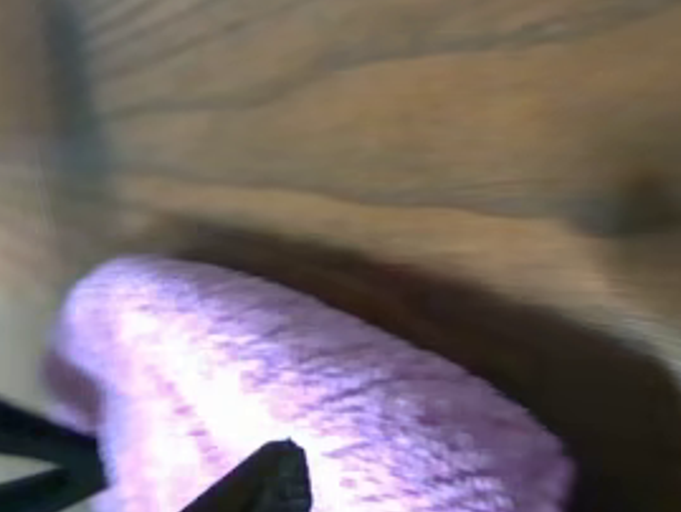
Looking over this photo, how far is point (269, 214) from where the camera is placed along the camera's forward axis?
18.7 cm

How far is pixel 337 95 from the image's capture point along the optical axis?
15.2 cm

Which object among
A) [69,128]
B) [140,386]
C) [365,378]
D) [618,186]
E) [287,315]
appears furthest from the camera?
[69,128]

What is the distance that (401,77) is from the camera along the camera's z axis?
135 mm

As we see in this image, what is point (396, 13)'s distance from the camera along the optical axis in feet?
0.433

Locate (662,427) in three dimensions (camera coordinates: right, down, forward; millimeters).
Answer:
(41, 22, 101)

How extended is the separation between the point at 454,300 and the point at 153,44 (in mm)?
130

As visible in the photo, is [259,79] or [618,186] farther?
[259,79]

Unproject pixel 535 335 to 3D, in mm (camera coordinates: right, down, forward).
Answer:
(29, 12, 118)

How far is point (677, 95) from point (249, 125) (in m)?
0.113

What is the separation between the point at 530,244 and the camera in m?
0.116

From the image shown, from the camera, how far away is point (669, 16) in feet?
0.287

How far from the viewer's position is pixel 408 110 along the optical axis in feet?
0.441

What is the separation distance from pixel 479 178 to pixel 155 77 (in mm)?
132

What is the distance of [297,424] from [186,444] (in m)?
0.085

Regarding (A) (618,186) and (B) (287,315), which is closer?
(A) (618,186)

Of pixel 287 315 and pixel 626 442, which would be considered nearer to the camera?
pixel 626 442

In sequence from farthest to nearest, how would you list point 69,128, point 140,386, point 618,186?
point 69,128, point 140,386, point 618,186

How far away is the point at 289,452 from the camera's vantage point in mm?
95

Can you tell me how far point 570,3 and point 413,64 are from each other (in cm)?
3.5

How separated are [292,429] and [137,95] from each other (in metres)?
0.124

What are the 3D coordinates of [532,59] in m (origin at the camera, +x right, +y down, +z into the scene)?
(0.026, -0.027, 0.108)

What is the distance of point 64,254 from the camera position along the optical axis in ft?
1.135
